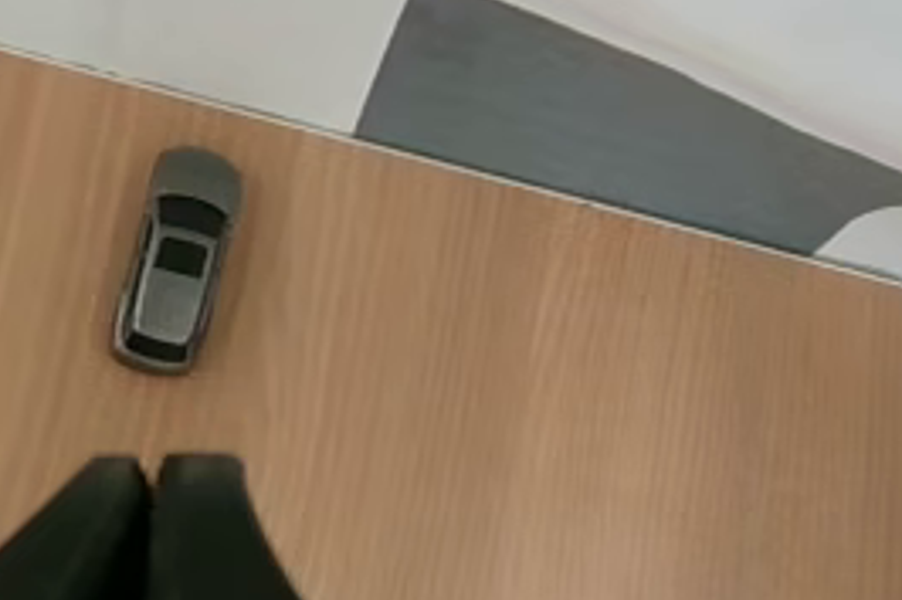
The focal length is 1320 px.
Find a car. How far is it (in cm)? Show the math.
Pixel: (191, 208)
Opposite edges: (151, 371), (206, 150)
Size in the image = √((206 − 151)² + (371 − 150)²) = 228 px
Real size ≈ 6.7 cm
Depth = focal length × real size / size in the image = 1320 × 6.7 / 228 = 38.8 cm
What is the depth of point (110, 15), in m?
0.389
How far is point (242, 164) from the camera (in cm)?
40.7
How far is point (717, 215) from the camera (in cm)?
41.8
